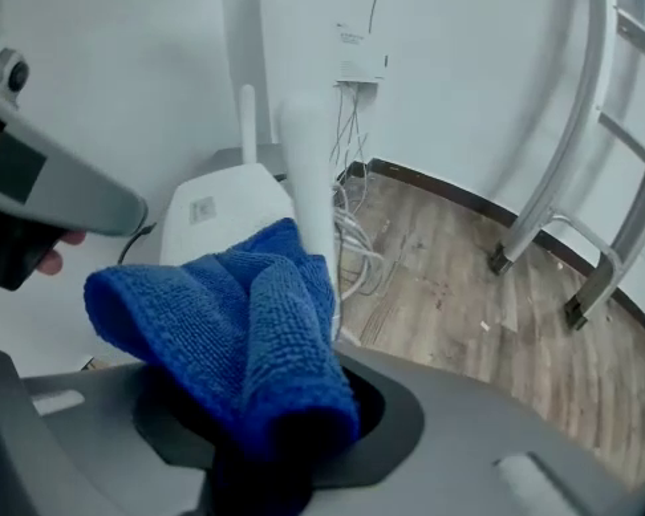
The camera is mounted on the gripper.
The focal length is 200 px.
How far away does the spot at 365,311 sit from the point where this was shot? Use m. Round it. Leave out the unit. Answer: 0.58
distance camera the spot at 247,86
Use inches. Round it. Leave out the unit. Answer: 7
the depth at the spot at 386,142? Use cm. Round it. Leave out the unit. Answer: 96
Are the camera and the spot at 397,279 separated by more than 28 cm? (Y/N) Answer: Y
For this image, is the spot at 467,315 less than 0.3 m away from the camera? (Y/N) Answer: N
